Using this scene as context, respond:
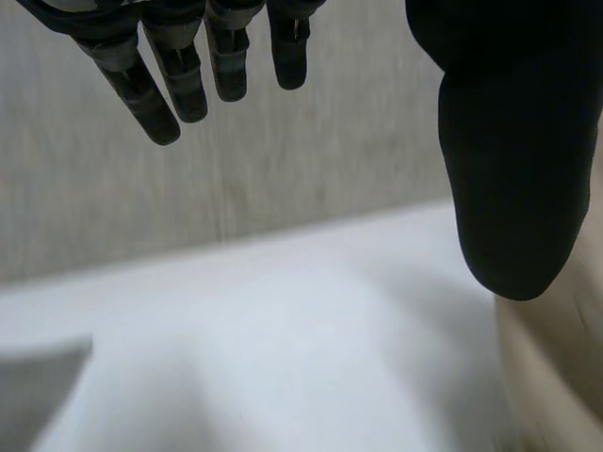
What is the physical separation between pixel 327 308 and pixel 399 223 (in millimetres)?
371

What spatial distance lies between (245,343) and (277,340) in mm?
34

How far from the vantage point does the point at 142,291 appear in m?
0.52

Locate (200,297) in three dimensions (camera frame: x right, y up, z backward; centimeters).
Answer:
(-13.6, -9.1, -49.3)

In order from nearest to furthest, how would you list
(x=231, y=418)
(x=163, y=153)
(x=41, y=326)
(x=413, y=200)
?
(x=231, y=418)
(x=41, y=326)
(x=163, y=153)
(x=413, y=200)

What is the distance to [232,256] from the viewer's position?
2.058 ft

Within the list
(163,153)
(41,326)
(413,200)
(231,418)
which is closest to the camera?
(231,418)

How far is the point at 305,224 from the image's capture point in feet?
2.51

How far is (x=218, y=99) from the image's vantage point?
620 mm

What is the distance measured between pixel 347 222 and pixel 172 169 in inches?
14.36

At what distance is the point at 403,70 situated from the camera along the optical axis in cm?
76.9

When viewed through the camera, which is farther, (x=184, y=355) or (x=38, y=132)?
(x=38, y=132)

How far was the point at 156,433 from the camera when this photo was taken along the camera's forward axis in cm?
28.8

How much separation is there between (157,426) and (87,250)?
392 millimetres

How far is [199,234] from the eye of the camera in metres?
0.67

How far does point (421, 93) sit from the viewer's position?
2.647 ft

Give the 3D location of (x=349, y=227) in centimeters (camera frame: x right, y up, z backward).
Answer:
(9.5, 0.4, -75.7)

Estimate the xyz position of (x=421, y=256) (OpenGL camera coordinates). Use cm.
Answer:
(19.2, -4.4, -59.6)

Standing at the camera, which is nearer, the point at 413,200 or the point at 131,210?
the point at 131,210

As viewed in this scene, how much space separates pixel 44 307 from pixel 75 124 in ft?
0.86

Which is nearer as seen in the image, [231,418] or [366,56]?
[231,418]

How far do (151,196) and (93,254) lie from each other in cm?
13.0

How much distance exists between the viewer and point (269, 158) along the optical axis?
0.69 meters
